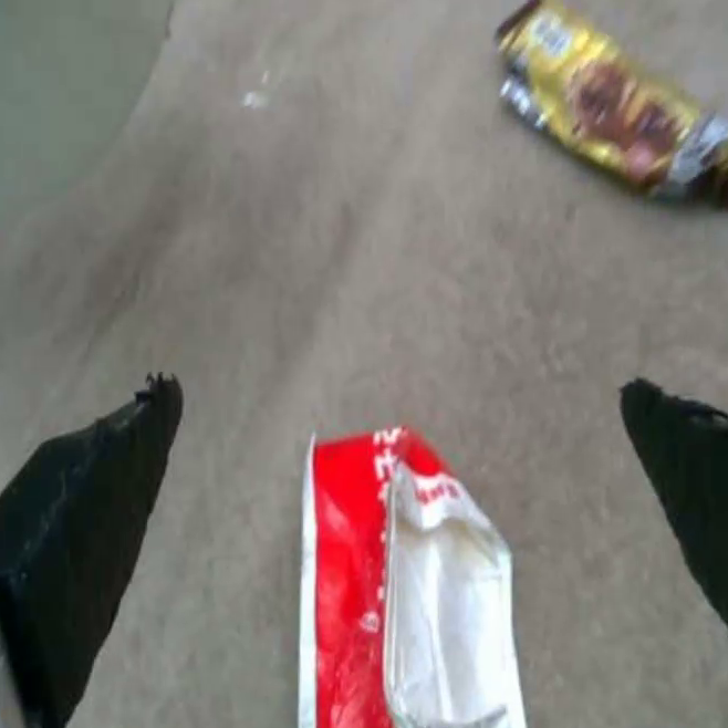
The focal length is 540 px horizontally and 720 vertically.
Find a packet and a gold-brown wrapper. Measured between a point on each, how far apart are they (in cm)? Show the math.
Packet: at (404, 598), depth ≈ 22.5 cm
Gold-brown wrapper: at (631, 111), depth ≈ 35.6 cm
Gap in the image plane ≈ 26.3 cm
Depth gap = 35.6 - 22.5 = 13.1 cm
Total distance = √(gap in the image plane² + depth gap²) = √(26.3² + 13.1²) = 29.4 cm
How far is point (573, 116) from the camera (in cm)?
37.0
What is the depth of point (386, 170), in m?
0.402
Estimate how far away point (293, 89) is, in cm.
47.2
